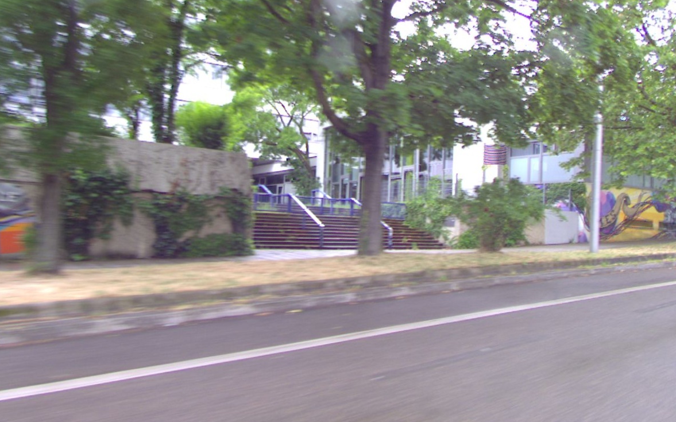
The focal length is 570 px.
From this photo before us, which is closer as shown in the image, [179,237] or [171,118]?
[179,237]

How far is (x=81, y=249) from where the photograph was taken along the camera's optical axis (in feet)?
53.8

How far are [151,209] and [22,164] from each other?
355 inches

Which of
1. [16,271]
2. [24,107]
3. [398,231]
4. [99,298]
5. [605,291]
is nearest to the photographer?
[99,298]

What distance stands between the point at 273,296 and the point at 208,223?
34.0 feet

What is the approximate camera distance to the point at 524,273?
43.1 feet

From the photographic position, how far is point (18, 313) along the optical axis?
6731mm

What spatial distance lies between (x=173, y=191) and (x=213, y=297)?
1034cm

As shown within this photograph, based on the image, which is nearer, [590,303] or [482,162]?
[590,303]

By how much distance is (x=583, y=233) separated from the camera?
3010 centimetres

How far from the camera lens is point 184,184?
1822 centimetres

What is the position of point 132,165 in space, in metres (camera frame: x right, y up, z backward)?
(-6.34, 1.34, -17.40)

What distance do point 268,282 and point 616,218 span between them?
27255 mm

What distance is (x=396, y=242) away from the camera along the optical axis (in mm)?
25549

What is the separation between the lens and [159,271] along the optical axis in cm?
1063

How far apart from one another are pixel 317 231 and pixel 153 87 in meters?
9.07

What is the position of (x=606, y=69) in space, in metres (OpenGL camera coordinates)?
(7.76, 3.93, -16.71)

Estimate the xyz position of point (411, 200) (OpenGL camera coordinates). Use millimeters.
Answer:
(3777, 543, -29546)

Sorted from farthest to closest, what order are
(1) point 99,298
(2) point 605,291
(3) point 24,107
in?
(2) point 605,291 → (3) point 24,107 → (1) point 99,298

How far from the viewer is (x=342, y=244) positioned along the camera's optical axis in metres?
24.1

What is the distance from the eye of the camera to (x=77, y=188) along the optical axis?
53.5 feet

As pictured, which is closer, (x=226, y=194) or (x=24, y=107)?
(x=24, y=107)

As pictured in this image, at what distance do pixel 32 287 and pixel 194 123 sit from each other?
13.9 m
